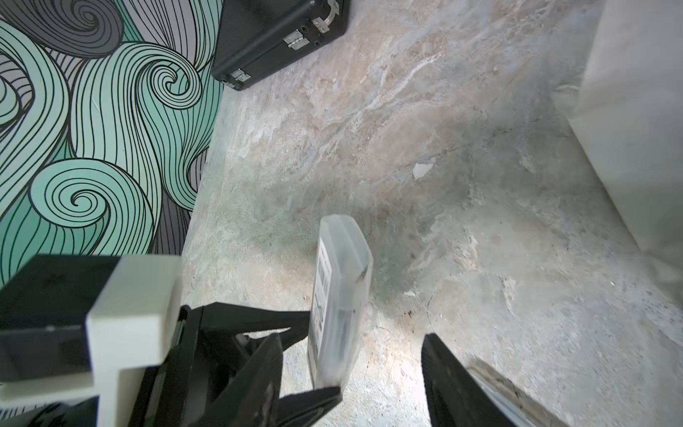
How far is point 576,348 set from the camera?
15.3cm

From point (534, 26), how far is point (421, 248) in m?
0.195

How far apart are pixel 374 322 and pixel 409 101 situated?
0.714 ft

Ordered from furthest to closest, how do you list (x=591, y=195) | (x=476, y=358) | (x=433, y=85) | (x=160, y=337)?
1. (x=433, y=85)
2. (x=476, y=358)
3. (x=591, y=195)
4. (x=160, y=337)

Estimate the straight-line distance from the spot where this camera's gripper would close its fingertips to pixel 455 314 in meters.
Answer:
0.139

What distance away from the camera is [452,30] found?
23.9 cm

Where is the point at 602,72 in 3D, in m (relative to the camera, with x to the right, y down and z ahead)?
(0.176, -0.088, 0.164)

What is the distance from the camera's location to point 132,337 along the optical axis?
0.277 ft

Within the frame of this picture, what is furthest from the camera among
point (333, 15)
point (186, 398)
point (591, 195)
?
point (333, 15)

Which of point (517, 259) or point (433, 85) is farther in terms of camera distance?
point (433, 85)

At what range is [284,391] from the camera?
29.9 cm

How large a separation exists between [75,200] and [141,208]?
0.103 m

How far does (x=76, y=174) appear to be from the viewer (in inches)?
18.96

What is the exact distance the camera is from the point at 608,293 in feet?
0.487

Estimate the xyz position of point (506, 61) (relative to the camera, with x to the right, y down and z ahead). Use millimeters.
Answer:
(137, -119, 205)

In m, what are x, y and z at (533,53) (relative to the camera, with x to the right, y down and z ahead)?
(0.151, -0.118, 0.193)

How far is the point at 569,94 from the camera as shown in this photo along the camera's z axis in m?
0.172

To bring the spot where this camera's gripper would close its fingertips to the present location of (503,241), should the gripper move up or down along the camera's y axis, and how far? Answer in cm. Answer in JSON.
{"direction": "up", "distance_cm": 2.9}

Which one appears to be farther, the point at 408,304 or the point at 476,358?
the point at 408,304

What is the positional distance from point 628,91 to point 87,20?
0.780 meters

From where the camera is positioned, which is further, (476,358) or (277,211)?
(277,211)

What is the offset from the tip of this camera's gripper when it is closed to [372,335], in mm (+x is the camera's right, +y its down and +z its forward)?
(26, 65, 143)

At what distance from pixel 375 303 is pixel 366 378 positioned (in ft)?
0.219

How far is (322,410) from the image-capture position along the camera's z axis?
14.7 centimetres

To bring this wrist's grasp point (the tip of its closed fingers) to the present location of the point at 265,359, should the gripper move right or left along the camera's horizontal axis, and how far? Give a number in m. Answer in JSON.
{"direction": "left", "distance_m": 0.027}

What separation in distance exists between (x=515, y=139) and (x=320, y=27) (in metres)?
0.276

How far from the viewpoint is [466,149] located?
21.4 centimetres
